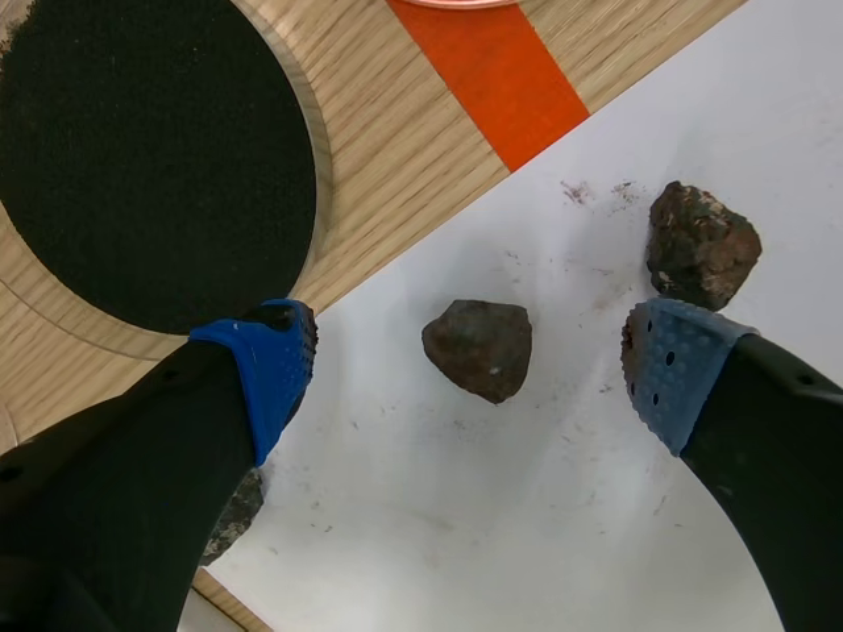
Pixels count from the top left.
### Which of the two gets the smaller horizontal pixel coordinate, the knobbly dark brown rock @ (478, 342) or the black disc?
the black disc

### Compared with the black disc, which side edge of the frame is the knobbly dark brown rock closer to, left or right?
right

